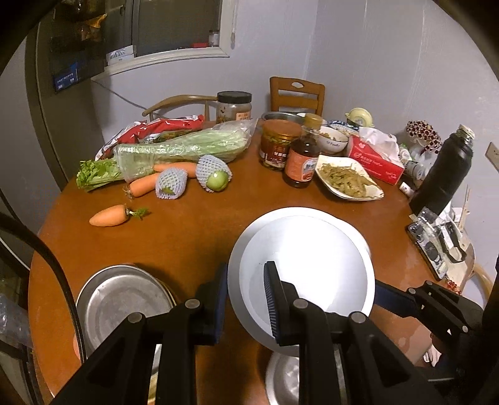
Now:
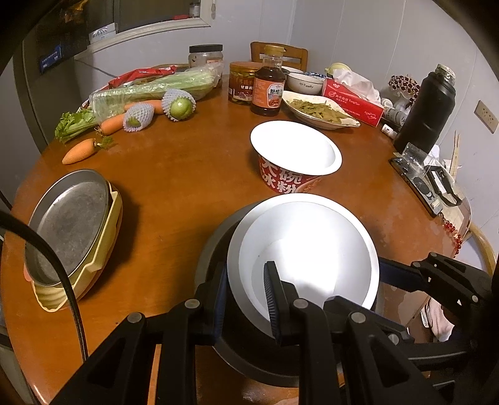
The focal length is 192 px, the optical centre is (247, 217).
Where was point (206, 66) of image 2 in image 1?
[238, 126]
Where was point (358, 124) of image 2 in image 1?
[381, 194]
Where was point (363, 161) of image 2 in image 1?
[383, 237]
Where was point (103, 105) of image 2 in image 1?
[130, 161]
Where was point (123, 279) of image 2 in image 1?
hidden
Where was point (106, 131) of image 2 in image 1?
[135, 193]
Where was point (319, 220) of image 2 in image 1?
hidden
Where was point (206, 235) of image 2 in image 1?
hidden
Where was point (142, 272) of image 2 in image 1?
[206, 361]
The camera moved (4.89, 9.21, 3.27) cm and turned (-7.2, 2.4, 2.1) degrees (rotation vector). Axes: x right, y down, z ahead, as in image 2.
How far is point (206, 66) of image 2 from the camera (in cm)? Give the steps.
Match in image 1: (238, 126)
Lens distortion: too large to triangulate
Depth by eye ≈ 31.7 cm
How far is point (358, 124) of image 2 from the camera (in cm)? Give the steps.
Match in image 1: (381, 194)
Lens distortion: too large to triangulate
Depth by eye ≈ 32.5 cm
